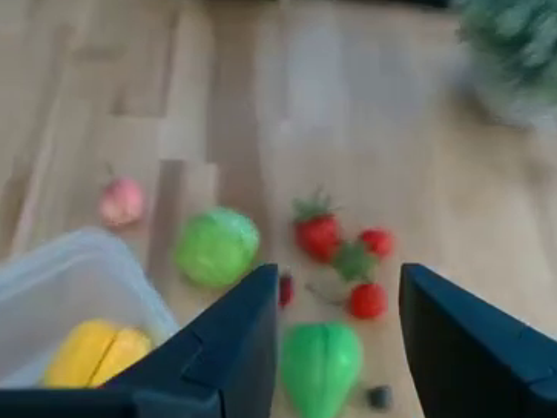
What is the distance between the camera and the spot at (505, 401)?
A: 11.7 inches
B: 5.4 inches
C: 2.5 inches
C
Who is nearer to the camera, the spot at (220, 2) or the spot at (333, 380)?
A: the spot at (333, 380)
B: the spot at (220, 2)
A
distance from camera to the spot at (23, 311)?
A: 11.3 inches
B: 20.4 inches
A
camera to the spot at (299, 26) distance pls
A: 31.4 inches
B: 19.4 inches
B
